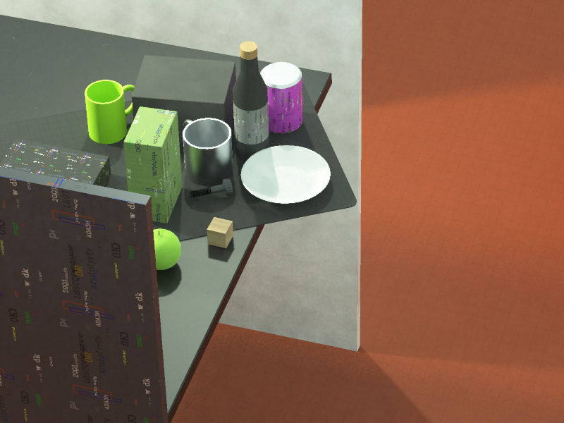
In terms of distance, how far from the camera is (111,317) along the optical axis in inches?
126.51

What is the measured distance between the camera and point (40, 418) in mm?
3416

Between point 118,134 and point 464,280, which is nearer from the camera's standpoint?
point 118,134

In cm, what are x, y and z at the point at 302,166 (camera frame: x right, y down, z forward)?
(3.6, -7.8, 381.5)

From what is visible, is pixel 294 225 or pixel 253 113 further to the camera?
pixel 294 225

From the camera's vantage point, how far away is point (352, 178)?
14.384 feet

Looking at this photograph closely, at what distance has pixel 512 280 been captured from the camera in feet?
15.950

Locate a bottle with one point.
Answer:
[250, 105]

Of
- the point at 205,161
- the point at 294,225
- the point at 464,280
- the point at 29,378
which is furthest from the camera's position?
the point at 464,280

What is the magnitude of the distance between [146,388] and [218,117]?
69.1 cm

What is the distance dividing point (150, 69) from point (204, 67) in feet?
0.316

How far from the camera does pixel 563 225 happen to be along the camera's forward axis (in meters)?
4.997

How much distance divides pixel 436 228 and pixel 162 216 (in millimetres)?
1403

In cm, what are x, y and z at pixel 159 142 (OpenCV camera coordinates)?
(-20.2, -11.5, 361.7)

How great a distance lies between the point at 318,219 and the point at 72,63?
0.693 m

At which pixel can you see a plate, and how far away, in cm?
(285, 174), 380.3 cm

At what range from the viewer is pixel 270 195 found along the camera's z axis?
376.0 centimetres

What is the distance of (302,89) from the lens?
3865 millimetres

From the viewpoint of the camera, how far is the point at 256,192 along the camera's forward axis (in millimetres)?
3752
